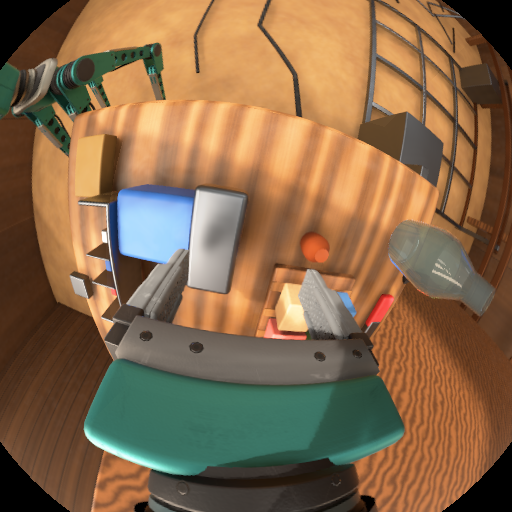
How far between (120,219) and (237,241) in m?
0.134

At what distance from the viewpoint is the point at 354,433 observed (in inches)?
1.23

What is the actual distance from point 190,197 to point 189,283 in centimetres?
8.8

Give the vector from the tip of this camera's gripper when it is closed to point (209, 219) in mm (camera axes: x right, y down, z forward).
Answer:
(-34, -48, 12)

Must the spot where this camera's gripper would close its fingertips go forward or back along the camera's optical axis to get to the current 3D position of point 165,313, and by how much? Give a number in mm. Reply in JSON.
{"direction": "back", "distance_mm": 57}

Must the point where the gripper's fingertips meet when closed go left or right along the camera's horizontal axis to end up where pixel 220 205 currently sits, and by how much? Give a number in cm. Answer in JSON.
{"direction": "left", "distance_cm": 2.4}

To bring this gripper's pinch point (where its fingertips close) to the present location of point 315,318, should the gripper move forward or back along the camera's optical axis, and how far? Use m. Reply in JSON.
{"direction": "back", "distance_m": 0.031}

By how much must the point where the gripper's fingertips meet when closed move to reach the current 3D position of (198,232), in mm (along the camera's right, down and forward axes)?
(-46, -37, 16)

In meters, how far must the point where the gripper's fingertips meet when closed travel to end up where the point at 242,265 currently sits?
0.126

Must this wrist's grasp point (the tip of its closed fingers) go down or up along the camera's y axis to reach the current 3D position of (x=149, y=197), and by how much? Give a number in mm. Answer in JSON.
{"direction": "up", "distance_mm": 74}

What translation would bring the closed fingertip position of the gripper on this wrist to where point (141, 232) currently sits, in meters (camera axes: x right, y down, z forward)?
(-0.116, -0.040, 0.025)

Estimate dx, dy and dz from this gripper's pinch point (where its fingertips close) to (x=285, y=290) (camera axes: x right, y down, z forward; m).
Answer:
(0.047, 0.032, 0.103)

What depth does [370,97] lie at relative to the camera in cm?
66.5

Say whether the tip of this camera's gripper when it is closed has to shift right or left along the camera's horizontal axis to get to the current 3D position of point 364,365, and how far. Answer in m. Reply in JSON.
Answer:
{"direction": "right", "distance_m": 0.049}

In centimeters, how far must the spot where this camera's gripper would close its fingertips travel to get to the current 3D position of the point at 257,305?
17.3

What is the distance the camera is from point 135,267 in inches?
9.47

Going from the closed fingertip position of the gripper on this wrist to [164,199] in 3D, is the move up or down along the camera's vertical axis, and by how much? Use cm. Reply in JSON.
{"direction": "up", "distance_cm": 7.1}

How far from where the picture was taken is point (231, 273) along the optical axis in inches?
7.47

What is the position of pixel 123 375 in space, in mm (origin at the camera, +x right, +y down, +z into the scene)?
(-37, 33, 36)

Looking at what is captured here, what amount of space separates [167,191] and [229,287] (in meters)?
0.123
